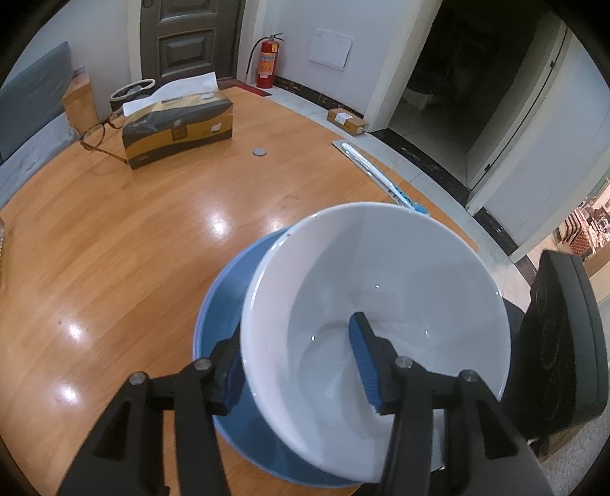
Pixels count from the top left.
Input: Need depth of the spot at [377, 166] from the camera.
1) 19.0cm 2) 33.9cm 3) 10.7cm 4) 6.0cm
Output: 2)
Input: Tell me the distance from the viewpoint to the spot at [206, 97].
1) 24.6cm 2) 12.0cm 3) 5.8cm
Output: 1)
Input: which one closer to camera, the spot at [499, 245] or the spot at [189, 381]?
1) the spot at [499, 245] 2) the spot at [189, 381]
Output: 2)
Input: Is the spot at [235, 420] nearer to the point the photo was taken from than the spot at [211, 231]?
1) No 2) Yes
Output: 2)
